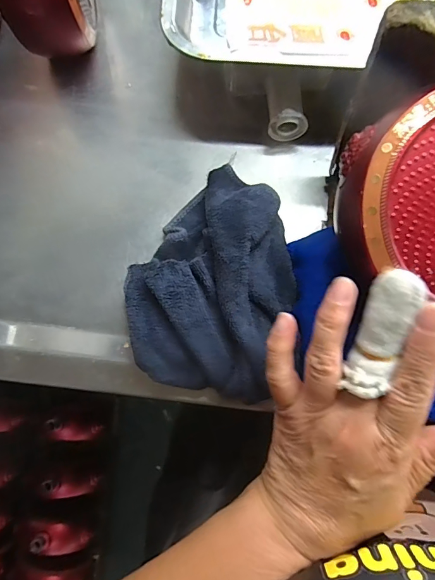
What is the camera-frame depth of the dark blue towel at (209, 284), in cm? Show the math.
Edges: (224, 165), (224, 397)
Actual size parallel to the image plane ≈ 16.9 cm
Size in pixels = 397 - 165 = 232 px
Focal length ≈ 400 px
Depth = focal length · actual size / size in pixels = 400 · 16.9 / 232 = 29.1 cm
